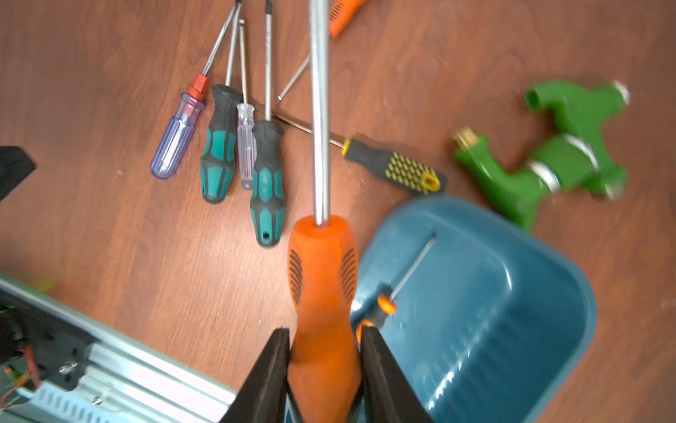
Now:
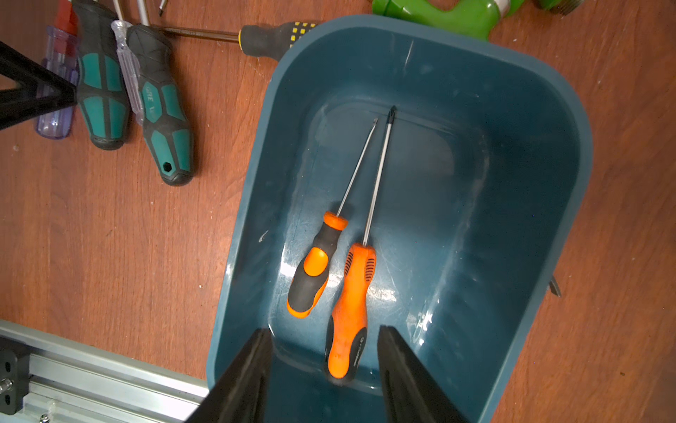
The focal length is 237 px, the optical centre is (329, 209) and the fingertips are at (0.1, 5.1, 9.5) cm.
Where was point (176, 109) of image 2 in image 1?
[280, 190]
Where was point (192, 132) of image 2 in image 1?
[285, 206]
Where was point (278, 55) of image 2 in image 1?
[374, 172]
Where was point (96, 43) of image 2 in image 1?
[225, 121]
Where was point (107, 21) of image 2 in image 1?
[235, 103]
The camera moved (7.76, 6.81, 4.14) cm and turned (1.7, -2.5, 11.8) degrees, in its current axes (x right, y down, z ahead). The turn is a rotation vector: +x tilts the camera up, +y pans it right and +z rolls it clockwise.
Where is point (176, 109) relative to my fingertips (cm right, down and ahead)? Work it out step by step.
In image 1: (280, 190)
Lens distortion: small
Without the rotation = (280, 190) rotated by (-1.7, 2.5, -11.8) degrees = (289, 206)
Disparity in x = 289 - 176 = 113 px
Pixels from centre = 289 - 329 = -40 px
Depth = (focal length * move right - pixels from centre * move ahead) / disparity = (237 * 7.76 - (-40) * 4.14) / 113 = (1839.12 - (-165.6)) / 113 = 2004.72 / 113 = 17.7 cm
Right of the camera ~ -11.4 cm
Down from the camera ~ -7.0 cm
Offset = (right, down, depth) - fingertips = (-11.4, -7.0, 17.7) - (0.1, 5.1, 9.5) = (-11.5, -12.1, 8.2) cm
Between the fingers? no
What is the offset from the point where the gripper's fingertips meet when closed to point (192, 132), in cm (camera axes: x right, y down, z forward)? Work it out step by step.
In image 1: (285, 206)
Lens distortion: small
Without the rotation = (285, 206) rotated by (-1.7, 2.5, -11.8) degrees = (297, 221)
Disparity in x = 297 - 192 = 105 px
Pixels from centre = 297 - 329 = -32 px
Depth = (focal length * move right - pixels from centre * move ahead) / disparity = (237 * 7.76 - (-32) * 4.14) / 105 = (1839.12 - (-132.48)) / 105 = 1971.6 / 105 = 18.8 cm
Right of the camera ~ -10.9 cm
Down from the camera ~ -5.7 cm
Offset = (right, down, depth) - fingertips = (-10.9, -5.7, 18.8) - (0.1, 5.1, 9.5) = (-11.0, -10.8, 9.3) cm
Between the fingers? no
